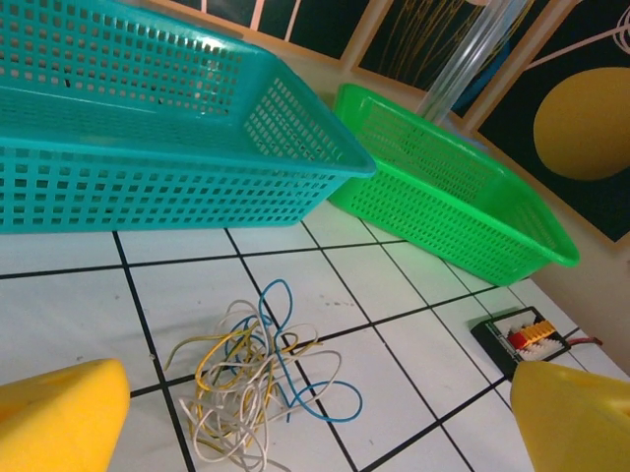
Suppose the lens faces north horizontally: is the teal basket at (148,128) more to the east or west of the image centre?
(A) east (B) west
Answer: (B) west
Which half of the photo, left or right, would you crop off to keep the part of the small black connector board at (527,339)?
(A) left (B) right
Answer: (A) left
